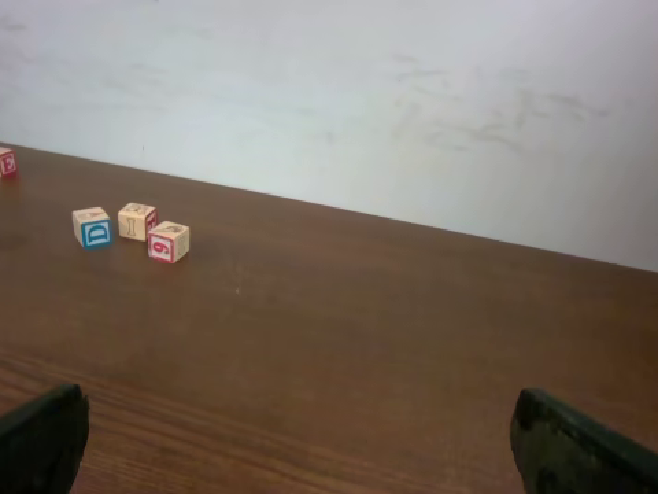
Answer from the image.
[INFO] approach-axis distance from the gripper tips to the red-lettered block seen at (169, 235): 34 cm
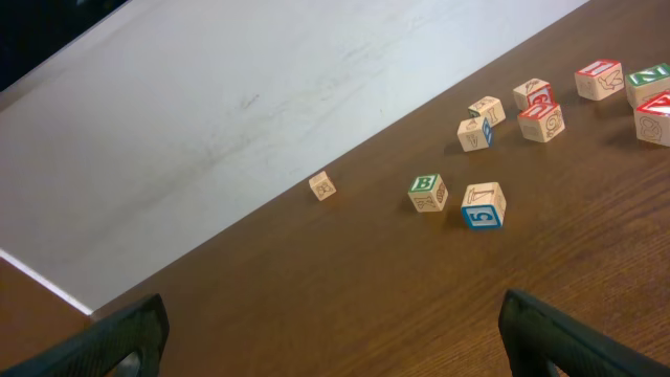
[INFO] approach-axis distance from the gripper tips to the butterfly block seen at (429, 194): 25 cm
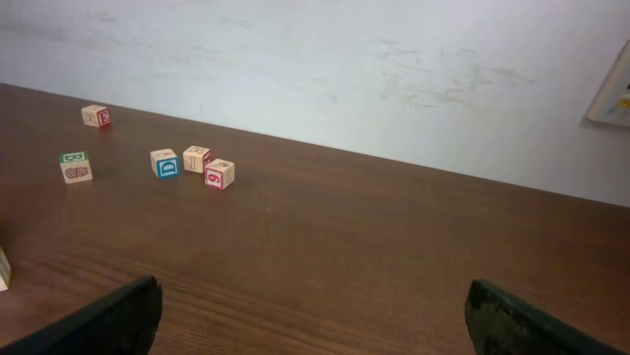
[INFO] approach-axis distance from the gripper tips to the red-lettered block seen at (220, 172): 34 cm
